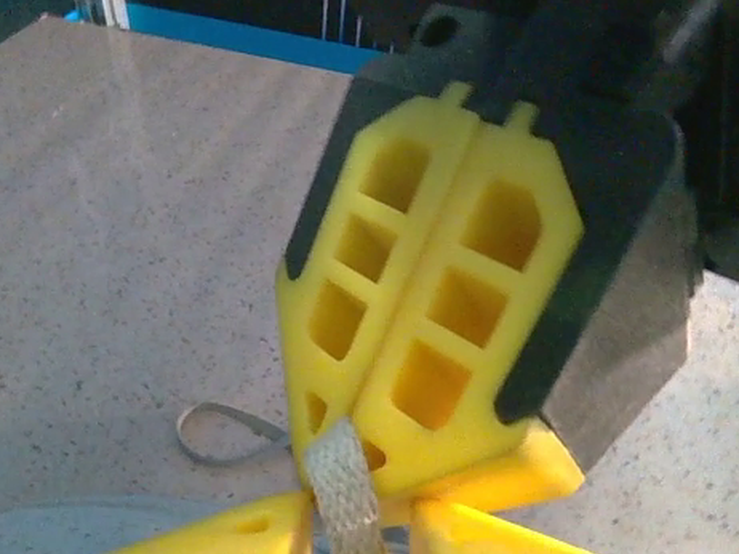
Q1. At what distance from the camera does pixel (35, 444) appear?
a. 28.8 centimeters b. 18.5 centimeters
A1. a

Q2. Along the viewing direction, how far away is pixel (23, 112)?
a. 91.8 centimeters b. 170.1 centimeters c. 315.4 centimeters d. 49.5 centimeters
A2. d

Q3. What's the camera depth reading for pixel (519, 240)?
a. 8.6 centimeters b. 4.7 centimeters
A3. a

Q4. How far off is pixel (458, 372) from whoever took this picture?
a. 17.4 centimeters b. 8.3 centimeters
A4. b

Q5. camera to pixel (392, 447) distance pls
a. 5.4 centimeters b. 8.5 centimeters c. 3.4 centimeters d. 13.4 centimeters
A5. b

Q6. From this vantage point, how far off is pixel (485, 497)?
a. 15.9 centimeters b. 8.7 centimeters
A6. b

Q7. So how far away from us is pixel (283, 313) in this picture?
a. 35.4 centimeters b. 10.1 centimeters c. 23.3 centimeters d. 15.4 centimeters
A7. b

